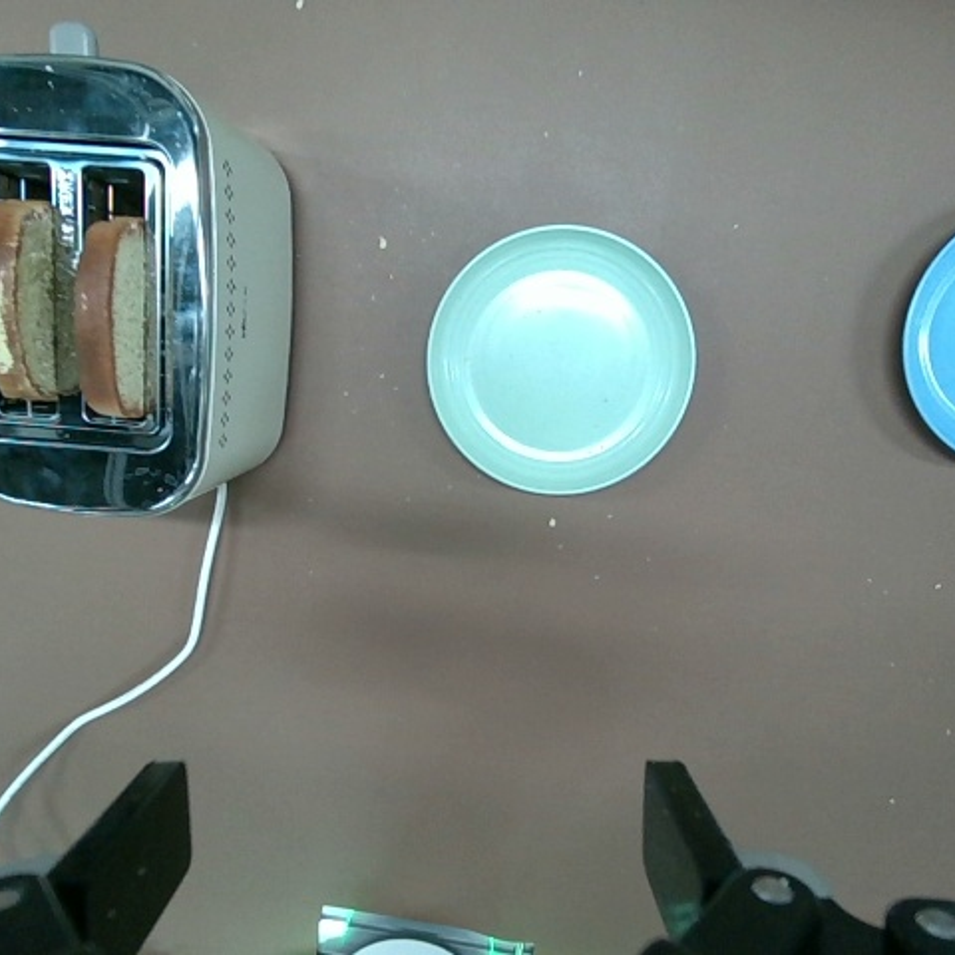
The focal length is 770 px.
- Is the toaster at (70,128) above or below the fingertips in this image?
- Above.
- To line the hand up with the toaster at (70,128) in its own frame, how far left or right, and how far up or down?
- 20.0 cm to the left, 23.0 cm up.
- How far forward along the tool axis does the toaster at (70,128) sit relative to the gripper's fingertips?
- 26.1 cm.
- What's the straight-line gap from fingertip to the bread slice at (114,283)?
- 32.2 cm.
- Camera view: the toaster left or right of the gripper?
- Left.
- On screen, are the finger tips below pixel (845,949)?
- No.
